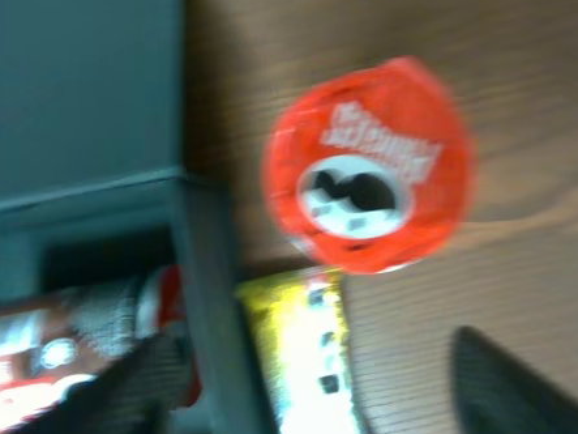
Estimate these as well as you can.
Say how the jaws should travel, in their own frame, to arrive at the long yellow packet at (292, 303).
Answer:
left by 9 millimetres, down by 70 millimetres and forward by 110 millimetres
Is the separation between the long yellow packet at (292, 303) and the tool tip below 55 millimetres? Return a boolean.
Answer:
false
